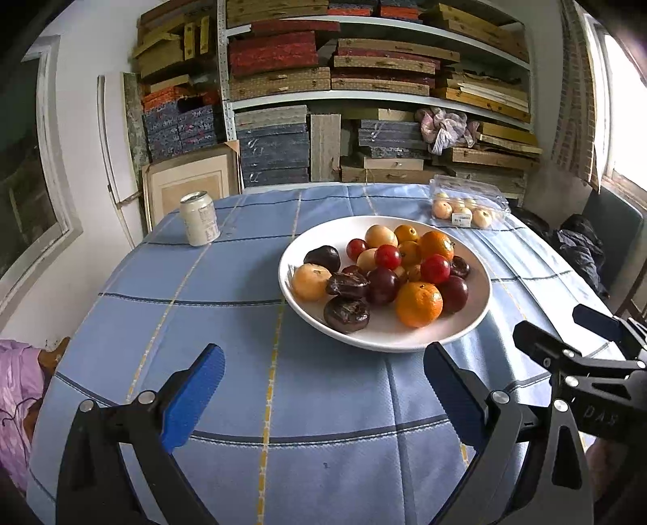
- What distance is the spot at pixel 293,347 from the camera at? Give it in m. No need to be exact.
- 0.24 metres
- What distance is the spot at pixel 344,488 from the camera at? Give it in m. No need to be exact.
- 0.13 metres
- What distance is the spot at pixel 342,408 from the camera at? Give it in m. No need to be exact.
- 0.19 metres
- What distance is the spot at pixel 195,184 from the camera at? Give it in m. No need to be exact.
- 1.17 metres
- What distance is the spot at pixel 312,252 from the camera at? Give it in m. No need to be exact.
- 0.29 metres
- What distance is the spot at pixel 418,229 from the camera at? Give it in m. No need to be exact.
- 0.37 metres
